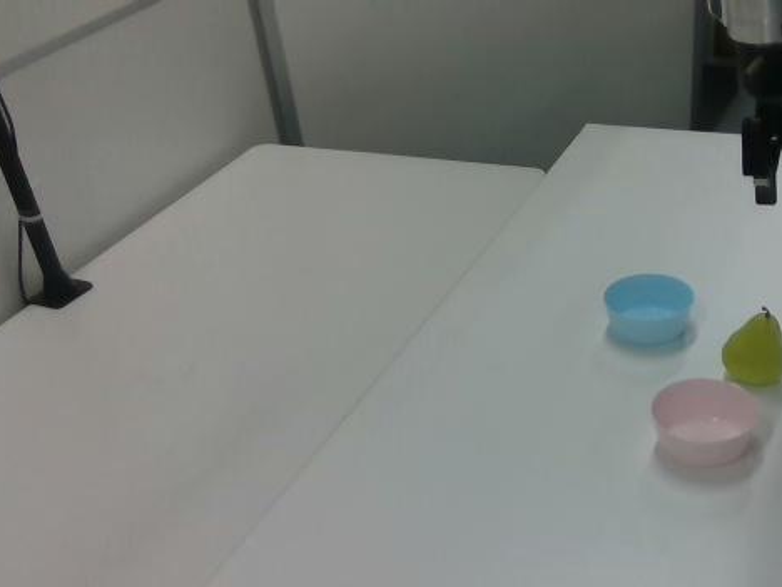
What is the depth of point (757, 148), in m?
1.014
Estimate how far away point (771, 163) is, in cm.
103.9
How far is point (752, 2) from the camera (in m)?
0.951
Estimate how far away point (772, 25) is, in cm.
95.9
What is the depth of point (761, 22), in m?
0.960
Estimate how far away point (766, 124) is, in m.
1.001
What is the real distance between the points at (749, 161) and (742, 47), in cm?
11.0
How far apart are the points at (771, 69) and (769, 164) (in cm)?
9.1
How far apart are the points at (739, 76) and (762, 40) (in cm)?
5.8
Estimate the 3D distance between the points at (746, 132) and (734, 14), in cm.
11.2
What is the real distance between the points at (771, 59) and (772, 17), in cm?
4.3
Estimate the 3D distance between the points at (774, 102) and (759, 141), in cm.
4.6
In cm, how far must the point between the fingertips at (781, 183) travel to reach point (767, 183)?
6.5
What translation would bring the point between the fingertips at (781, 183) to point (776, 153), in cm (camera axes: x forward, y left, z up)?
-6.9, 2.2, 1.6
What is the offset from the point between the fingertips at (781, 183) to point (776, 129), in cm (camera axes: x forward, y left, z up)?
-7.2, 2.3, 3.9
